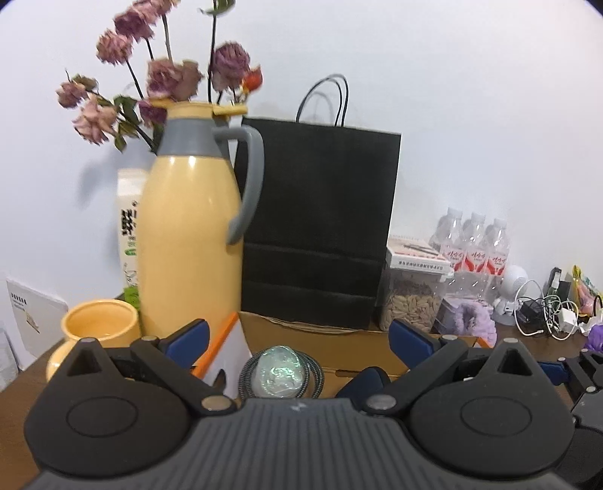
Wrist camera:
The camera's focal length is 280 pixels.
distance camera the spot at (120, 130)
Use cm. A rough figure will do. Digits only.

34

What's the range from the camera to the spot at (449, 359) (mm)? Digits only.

78

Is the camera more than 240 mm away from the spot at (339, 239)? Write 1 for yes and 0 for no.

1

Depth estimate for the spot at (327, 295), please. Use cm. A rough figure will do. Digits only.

45

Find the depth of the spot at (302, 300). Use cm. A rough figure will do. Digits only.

45

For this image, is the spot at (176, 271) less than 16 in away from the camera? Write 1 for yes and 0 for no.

1

